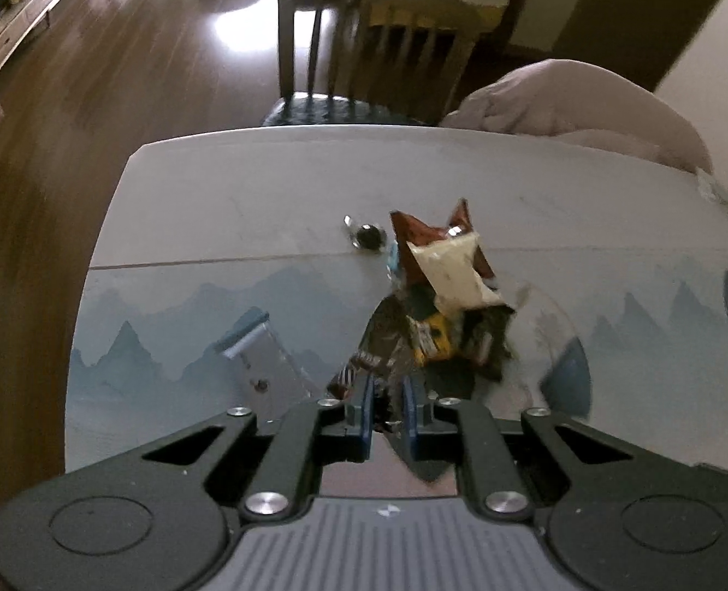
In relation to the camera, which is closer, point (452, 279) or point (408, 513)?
point (408, 513)

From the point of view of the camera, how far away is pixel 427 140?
1.643ft

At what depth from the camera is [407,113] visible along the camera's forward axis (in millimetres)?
969

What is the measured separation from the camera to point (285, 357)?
35.7cm

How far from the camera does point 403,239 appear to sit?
1.325 ft

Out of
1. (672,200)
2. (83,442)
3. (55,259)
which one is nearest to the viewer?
(83,442)

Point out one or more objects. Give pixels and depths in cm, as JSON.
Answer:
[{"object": "table", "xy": [282, 206], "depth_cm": 43.5}]

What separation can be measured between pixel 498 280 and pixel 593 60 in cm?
229.3

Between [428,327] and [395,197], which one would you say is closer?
[428,327]

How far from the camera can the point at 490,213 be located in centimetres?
46.8

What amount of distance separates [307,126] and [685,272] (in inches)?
23.26

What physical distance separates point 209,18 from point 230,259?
2128 millimetres

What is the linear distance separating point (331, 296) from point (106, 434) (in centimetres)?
26.6

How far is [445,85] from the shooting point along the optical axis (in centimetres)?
84.7

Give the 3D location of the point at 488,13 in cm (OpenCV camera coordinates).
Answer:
(56.6, -132.4, 152.0)

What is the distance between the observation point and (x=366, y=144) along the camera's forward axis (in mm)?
485

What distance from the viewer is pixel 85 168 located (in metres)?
1.292

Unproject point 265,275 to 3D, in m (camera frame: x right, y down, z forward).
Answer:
(-0.099, -0.020, 0.402)
